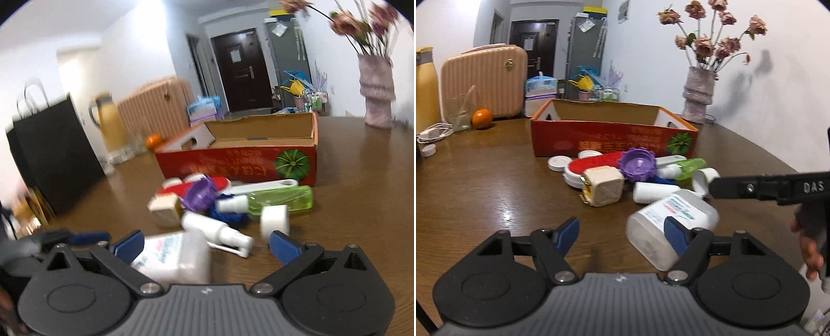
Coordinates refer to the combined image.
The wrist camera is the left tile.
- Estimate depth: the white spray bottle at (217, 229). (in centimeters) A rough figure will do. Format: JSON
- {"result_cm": 22}
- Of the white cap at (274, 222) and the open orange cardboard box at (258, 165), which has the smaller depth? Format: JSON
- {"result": "white cap"}
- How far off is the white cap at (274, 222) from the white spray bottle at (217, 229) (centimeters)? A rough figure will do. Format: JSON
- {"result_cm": 7}
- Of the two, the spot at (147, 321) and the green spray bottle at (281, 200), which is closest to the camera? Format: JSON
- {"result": "spot at (147, 321)"}
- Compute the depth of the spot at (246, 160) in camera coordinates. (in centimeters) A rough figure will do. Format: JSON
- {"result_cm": 32}
